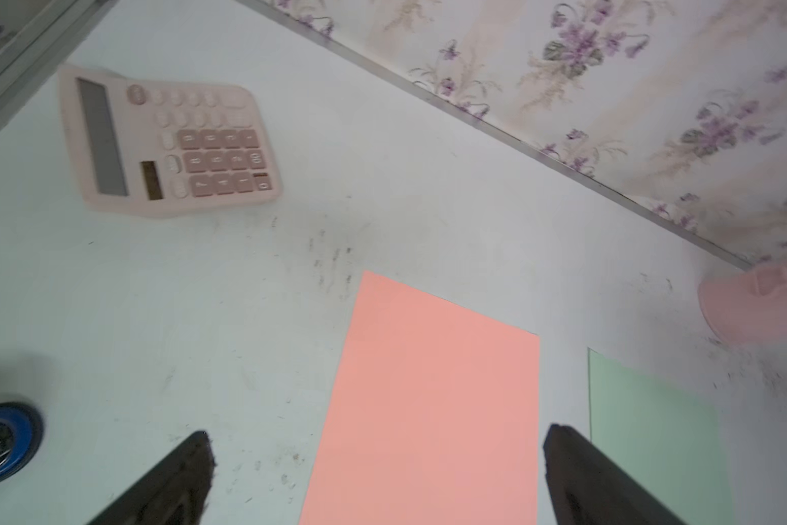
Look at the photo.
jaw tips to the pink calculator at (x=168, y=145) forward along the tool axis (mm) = 229
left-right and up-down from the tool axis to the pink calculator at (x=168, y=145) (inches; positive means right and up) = (-7.1, 1.3)
